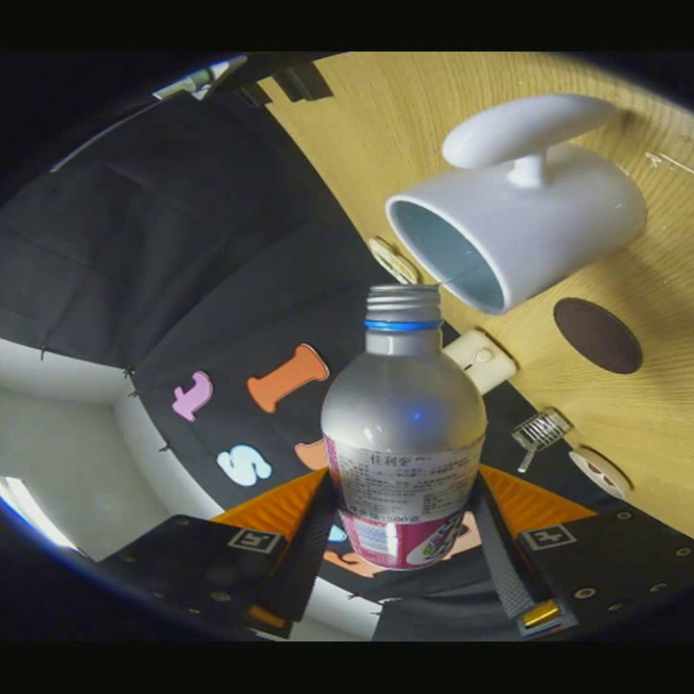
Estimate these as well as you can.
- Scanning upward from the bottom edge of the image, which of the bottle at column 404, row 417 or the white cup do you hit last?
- the white cup
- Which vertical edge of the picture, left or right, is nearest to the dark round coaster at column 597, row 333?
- right
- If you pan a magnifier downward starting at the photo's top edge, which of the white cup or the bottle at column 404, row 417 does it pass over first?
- the white cup
